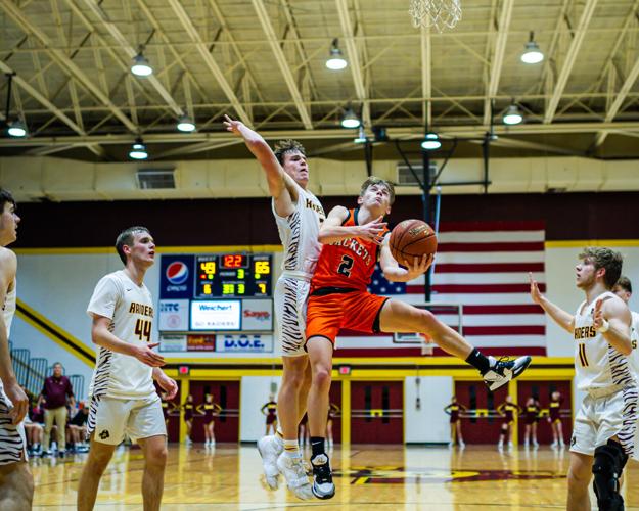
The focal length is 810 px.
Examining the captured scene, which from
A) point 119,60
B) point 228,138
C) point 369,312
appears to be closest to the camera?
point 369,312

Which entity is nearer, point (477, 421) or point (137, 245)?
point (137, 245)

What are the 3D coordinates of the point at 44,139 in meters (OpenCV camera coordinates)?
(-7.25, -3.06, 21.28)

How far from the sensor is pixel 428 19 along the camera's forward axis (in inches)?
435

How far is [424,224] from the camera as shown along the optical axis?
236 inches

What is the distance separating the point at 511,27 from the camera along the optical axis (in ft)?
57.1

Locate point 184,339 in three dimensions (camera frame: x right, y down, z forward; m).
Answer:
(-3.92, 2.45, 23.44)

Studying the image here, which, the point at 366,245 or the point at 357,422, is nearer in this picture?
the point at 366,245

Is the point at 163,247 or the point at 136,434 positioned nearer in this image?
the point at 136,434

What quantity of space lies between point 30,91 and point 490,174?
1188 centimetres

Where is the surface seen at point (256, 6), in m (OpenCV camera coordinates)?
(-1.13, -4.45, 14.44)

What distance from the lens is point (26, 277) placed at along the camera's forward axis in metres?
24.4

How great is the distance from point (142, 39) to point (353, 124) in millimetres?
4941

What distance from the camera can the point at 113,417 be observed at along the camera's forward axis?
6113 mm

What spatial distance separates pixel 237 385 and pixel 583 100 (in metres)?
12.5

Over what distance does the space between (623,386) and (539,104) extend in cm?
1700

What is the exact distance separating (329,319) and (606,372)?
212 centimetres

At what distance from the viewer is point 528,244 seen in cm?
2277

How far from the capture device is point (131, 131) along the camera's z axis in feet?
71.5

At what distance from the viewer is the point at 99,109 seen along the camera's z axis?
20.2 m

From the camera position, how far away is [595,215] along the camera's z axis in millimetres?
22875

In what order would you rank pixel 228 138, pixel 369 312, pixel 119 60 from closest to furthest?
pixel 369 312, pixel 119 60, pixel 228 138

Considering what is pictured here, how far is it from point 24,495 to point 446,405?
62.7ft
